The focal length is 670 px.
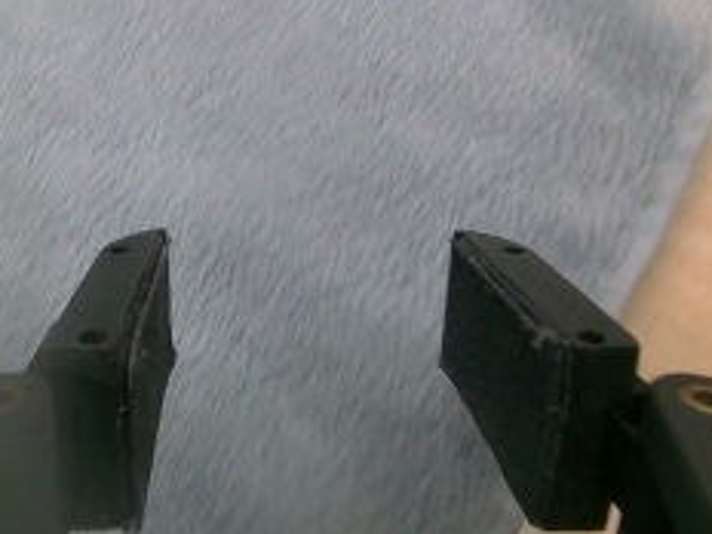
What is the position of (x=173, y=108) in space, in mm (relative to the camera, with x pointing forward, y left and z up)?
(158, 45, 39)

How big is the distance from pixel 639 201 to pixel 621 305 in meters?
0.03

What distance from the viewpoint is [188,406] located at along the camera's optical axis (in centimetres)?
10.3

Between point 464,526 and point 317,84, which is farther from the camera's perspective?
point 317,84

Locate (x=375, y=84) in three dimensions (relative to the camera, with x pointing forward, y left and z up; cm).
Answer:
(16.2, -0.4, 4.4)

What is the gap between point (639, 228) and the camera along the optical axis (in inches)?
5.59

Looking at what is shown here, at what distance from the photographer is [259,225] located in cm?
13.1

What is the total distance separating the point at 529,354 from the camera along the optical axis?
78 mm

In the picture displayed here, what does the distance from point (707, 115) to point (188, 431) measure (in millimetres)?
134

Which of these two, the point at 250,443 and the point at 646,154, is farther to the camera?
the point at 646,154

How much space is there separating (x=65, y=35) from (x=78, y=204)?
6.2 cm

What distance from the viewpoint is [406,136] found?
0.15 meters

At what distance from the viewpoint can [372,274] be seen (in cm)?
12.1

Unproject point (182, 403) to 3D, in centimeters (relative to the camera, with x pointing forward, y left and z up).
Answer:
(10.4, 2.8, -2.2)

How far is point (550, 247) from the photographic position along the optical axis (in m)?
0.13

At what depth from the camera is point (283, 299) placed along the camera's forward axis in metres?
0.12

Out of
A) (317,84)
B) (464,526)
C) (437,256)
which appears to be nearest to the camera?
(464,526)

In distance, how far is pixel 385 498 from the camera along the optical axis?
0.10 meters

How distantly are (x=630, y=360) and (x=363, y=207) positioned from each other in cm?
6.9

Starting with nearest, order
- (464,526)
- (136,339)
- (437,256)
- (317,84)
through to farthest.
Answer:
(136,339) < (464,526) < (437,256) < (317,84)

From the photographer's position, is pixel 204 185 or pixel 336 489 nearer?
pixel 336 489

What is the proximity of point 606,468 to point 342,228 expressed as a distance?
0.223ft
